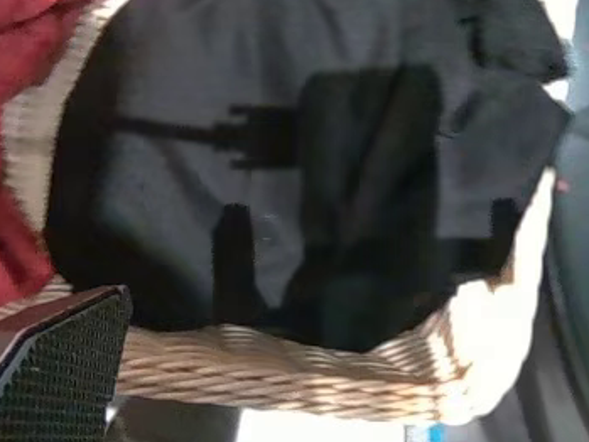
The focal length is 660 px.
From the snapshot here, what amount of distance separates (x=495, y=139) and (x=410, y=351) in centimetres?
9.6

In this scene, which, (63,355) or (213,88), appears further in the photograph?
(213,88)

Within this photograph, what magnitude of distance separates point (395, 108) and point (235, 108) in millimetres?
59

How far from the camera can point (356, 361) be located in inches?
10.97

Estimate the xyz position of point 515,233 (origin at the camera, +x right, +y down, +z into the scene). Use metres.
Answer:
(0.086, 0.005, 0.251)

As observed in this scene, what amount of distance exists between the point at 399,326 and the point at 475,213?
0.058m

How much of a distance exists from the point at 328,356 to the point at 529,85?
0.443 ft

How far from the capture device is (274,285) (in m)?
0.258

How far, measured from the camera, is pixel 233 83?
0.817 feet

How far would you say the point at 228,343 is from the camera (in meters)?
0.269

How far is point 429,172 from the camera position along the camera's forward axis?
244mm

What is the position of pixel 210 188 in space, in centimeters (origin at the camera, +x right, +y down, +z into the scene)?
(-3.1, -1.2, 25.4)

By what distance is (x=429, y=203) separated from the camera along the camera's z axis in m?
0.246

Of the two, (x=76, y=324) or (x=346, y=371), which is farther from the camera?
(x=346, y=371)

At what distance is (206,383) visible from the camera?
0.250 meters

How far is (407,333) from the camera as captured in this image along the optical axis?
0.279 metres
